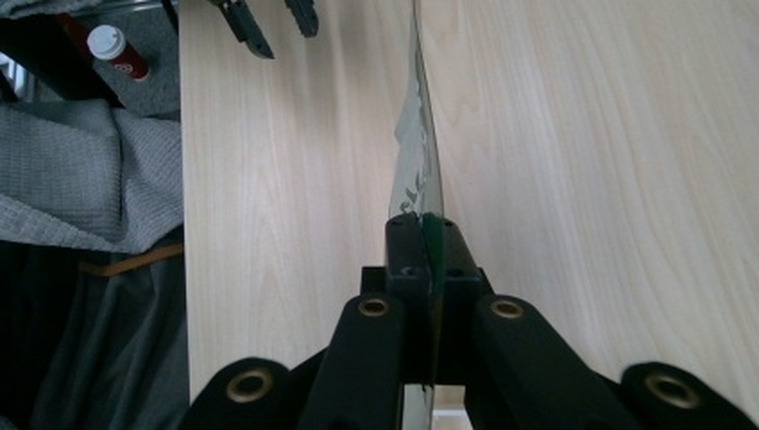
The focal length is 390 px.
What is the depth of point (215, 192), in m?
0.331
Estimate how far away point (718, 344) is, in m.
0.270
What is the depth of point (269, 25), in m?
0.364
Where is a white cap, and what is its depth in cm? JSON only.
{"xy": [106, 40], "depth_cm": 98.4}
